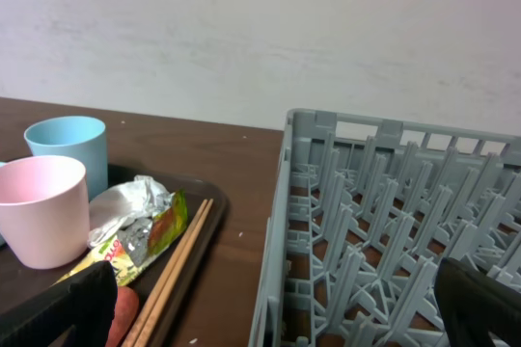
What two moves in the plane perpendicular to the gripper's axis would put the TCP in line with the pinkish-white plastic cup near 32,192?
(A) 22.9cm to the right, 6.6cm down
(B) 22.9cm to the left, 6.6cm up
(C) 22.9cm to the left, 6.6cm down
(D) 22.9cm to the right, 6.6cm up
C
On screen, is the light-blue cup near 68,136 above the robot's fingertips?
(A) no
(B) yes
B
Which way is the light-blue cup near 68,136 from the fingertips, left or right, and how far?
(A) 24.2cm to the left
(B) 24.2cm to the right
A
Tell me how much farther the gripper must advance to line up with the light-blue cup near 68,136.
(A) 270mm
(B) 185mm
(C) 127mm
A
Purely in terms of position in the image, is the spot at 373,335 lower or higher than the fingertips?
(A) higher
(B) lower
B
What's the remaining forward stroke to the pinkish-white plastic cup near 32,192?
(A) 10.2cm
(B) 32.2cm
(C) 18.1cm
C
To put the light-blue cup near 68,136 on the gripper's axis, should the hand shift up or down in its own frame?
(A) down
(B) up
A
